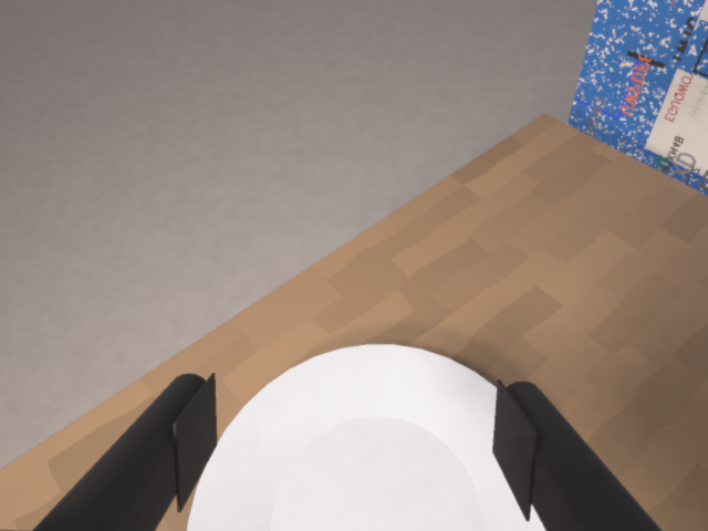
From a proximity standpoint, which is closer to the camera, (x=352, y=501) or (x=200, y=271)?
(x=352, y=501)

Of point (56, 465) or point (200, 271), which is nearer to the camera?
point (56, 465)

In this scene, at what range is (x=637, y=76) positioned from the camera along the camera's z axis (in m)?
0.547

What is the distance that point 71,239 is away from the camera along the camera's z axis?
1.842 metres

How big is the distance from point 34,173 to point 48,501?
86.13 inches

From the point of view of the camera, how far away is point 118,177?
2036 millimetres

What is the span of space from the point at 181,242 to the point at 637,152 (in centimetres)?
150.5

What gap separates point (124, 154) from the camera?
6.998 ft

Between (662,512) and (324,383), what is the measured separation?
24.9 cm

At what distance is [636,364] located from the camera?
38.5 centimetres

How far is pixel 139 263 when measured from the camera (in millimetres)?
1715

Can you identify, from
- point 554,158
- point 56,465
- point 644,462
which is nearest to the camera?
point 644,462

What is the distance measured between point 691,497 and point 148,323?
1508mm

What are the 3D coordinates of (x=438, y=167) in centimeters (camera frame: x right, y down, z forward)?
(31.4, -36.3, 180.6)

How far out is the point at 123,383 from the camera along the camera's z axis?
1429 millimetres

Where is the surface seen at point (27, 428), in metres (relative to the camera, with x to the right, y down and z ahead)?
(-0.929, 0.464, 1.382)

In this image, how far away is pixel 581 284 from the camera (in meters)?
0.436
